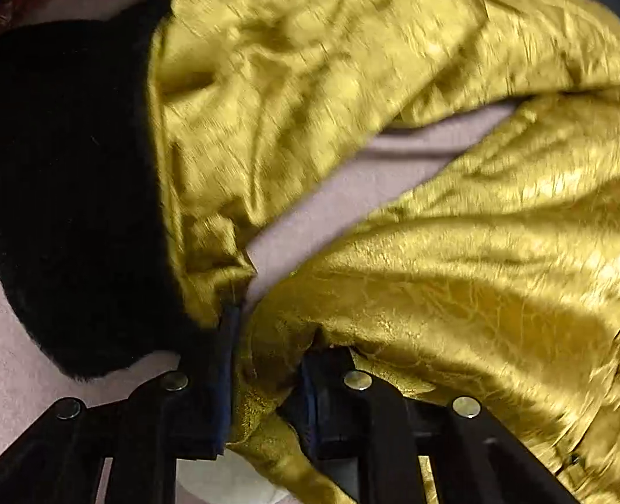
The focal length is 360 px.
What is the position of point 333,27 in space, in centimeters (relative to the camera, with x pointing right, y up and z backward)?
(1.3, 10.0, -14.0)

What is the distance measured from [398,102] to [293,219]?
0.073 metres

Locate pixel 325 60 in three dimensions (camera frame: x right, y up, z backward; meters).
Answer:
(0.008, 0.082, -0.140)

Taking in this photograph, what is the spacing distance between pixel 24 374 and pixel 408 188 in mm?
222

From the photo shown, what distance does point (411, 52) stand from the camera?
15.1 cm

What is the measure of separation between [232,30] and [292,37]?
0.026 metres

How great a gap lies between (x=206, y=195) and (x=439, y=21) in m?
0.151

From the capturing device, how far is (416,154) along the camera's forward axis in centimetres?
18.3

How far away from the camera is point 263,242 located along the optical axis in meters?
0.157

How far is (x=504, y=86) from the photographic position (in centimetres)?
18.9

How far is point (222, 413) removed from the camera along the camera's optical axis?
71mm

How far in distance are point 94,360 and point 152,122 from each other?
109 millimetres

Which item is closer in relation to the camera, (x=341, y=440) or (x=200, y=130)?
(x=341, y=440)

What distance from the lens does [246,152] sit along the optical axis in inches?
5.33

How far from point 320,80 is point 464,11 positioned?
0.113 meters

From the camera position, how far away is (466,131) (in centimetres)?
19.2

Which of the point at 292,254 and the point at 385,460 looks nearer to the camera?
the point at 385,460

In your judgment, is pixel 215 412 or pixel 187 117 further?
pixel 187 117

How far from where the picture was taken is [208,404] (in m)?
0.072

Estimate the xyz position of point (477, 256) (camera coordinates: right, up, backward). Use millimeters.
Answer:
(83, -3, -164)

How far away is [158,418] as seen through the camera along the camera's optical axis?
6.3 centimetres
